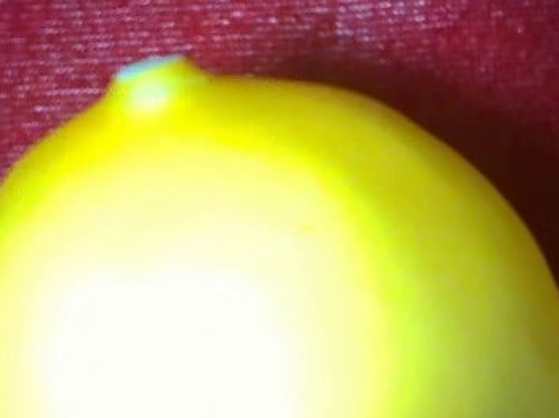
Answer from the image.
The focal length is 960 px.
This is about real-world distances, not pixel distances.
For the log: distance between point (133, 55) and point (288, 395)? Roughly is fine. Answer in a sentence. Measured point to point, point (133, 55) and point (288, 395) are 0.06 m apart.
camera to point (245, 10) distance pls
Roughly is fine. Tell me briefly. The range from the camera to point (245, 10) is 0.12 m.
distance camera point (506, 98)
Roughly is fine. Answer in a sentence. Relative to the camera, point (506, 98) sits at a depth of 0.12 m.
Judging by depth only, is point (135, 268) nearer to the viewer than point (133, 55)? Yes.
